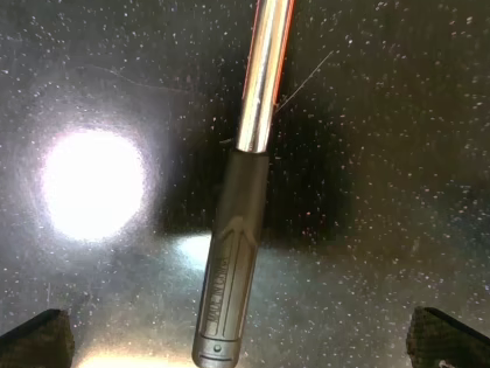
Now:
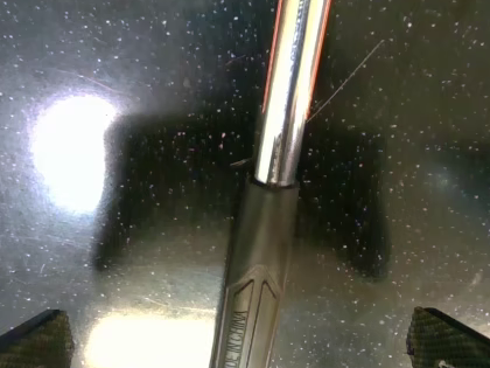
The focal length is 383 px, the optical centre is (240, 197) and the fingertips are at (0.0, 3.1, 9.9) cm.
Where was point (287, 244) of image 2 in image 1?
[261, 203]
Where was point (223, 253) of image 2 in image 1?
[210, 215]
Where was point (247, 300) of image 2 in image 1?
[229, 248]
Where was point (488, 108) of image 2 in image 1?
[412, 104]
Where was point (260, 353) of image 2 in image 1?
[239, 299]
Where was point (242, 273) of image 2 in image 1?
[224, 226]
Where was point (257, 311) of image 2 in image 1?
[236, 258]
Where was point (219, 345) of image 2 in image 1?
[205, 291]
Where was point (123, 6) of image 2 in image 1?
[145, 22]
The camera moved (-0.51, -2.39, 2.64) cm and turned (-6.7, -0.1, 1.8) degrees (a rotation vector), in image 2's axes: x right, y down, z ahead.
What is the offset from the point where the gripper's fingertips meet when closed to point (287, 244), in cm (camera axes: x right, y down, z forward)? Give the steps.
Same point in image 1: (261, 203)
Lens distortion: small
Without the rotation = (261, 203) rotated by (6.7, 0.1, -1.8) degrees = (261, 157)
Parallax in y = 157 - 244 = -87 px
Pixels from centre = 157 - 197 = -40 px
Depth = (focal length * move down - pixels from centre * move ahead) / parallax = (383 * (-2.39) - (-40) * 2.64) / (-87) = (-915.37 - (-105.6)) / (-87) = -809.77 / (-87) = 9.3 cm
Right of the camera = (x - centre x) * depth / focal length = (287 - 240) * 9.3 / 383 = 1.1 cm
Down from the camera = (y - centre y) * depth / focal length = (244 - 197) * 9.3 / 383 = 1.1 cm
Offset = (right, down, depth) - fingertips = (1.1, 1.1, 9.3) - (0.0, 3.1, 9.9) = (1.1, -2.0, -0.6) cm
Between the fingers? no
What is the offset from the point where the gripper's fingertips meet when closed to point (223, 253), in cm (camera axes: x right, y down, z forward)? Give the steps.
Same point in image 1: (210, 215)
Lens distortion: small
Without the rotation = (210, 215) rotated by (6.7, 0.1, -1.8) degrees = (211, 171)
Parallax in y = 171 - 253 = -82 px
Pixels from centre = 171 - 197 = -26 px
Depth = (focal length * move down - pixels from centre * move ahead) / parallax = (383 * (-2.39) - (-26) * 2.64) / (-82) = (-915.37 - (-68.64)) / (-82) = -846.73 / (-82) = 10.3 cm
Right of the camera = (x - centre x) * depth / focal length = (223 - 240) * 10.3 / 383 = -0.5 cm
Down from the camera = (y - centre y) * depth / focal length = (253 - 197) * 10.3 / 383 = 1.5 cm
Offset = (right, down, depth) - fingertips = (-0.5, 1.5, 10.3) - (0.0, 3.1, 9.9) = (-0.5, -1.6, 0.4) cm
Between the fingers? maybe
